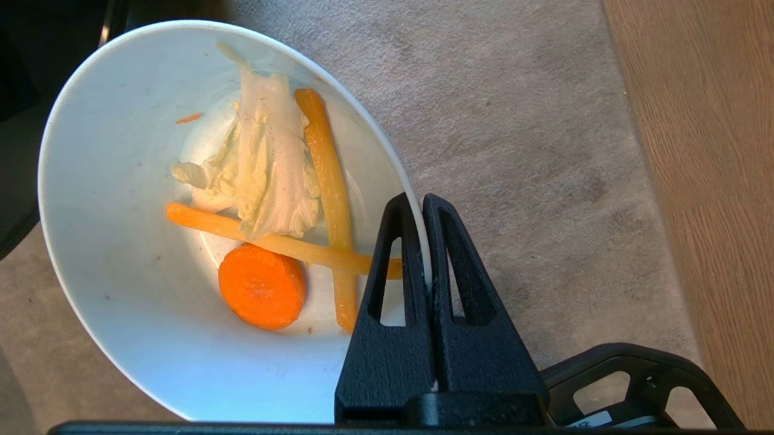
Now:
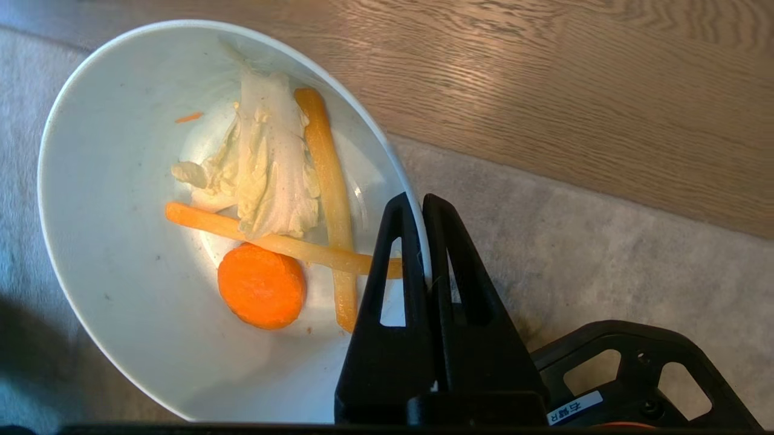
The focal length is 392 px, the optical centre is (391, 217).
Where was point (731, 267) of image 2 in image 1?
out of view
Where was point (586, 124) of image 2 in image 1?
[725, 218]
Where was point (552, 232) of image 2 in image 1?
[644, 302]
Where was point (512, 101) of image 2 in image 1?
[670, 167]
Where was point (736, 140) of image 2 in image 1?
out of view
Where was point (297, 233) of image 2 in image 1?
moved
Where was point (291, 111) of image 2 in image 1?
moved
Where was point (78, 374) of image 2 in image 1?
hidden
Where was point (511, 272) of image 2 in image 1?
[588, 322]
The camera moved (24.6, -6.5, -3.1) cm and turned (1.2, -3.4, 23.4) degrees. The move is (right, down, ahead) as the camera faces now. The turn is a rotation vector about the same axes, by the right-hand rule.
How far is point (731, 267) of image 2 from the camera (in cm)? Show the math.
In image 1: out of view, so can't triangulate
Depth by eye ≈ 71.9 cm
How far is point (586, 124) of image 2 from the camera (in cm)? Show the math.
In image 1: (725, 218)
Lens distortion: small
Corrected for the turn = (725, 218) rotated by (-1.2, 3.4, -23.4) degrees = (738, 82)
Disparity in x = 738 - 586 = 152 px
Pixels from centre = 738 - 391 = 347 px
Depth = (focal length * move right - pixels from centre * move ahead) / disparity = (392 * 24.6 - 347 * (-3.1)) / 152 = (9643.2 - (-1075.7)) / 152 = 10718.9 / 152 = 70.5 cm
